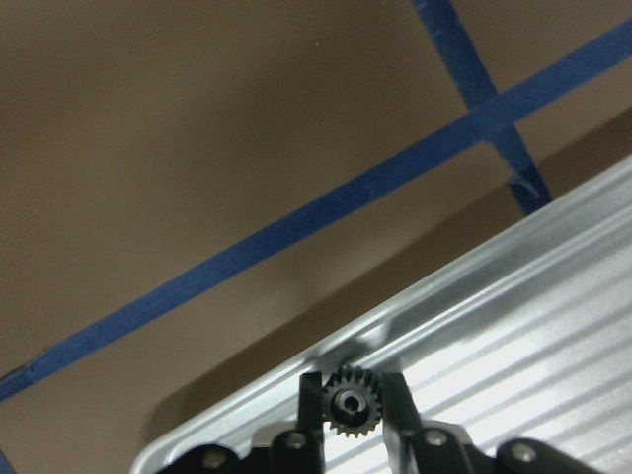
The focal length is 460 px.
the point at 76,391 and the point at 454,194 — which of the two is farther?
the point at 76,391

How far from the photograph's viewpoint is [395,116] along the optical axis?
14.9 cm

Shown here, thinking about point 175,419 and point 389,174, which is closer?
point 389,174

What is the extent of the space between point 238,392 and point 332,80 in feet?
0.380

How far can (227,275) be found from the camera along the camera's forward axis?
0.167 metres

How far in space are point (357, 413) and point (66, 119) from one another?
0.479 feet

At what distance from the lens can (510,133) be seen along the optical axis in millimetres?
144

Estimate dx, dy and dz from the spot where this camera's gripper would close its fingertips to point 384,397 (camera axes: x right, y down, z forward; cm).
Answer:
(0.9, -0.8, -1.8)

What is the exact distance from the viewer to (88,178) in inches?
6.70

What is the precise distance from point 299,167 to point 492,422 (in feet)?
0.361

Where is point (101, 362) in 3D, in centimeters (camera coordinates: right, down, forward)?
(-8.6, 5.0, 18.2)

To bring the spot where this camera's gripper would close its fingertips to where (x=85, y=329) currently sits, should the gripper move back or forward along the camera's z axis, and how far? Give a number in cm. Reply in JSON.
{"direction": "forward", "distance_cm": 2.1}

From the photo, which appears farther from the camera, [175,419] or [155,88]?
[175,419]

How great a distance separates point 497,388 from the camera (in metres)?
0.156

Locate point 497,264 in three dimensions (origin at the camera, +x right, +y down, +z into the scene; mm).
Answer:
(58, 9, 149)

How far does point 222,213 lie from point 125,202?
0.037m

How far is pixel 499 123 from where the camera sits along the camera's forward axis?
14.4 centimetres

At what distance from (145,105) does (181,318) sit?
0.079 m

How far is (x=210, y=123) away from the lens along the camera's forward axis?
0.522 feet

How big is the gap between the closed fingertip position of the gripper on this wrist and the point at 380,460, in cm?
2.8

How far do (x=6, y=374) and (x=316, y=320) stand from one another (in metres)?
0.135

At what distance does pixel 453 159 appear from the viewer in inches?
5.82

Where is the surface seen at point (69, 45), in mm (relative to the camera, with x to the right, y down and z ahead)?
(-89, -68, 163)

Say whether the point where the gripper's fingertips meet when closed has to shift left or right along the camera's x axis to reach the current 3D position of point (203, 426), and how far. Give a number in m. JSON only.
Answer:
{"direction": "left", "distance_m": 0.055}

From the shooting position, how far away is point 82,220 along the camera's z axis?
17.3cm
